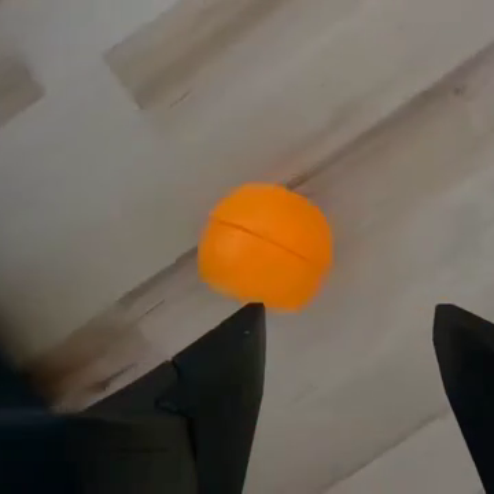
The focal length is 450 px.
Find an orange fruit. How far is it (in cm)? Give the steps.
Pixel: (266, 240)
Opposite edges: (210, 218), (324, 275)
Span in pixels = sqrt((324 - 210)**2 + (275 - 218)**2) = 127 px
Real span ~ 5.0 cm
Distance from the camera = focal length * real span / span in pixels = 450 * 5.0 / 127 = 17.7 cm
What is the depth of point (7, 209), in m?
0.20
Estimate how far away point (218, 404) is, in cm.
6.9
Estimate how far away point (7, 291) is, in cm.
20.8
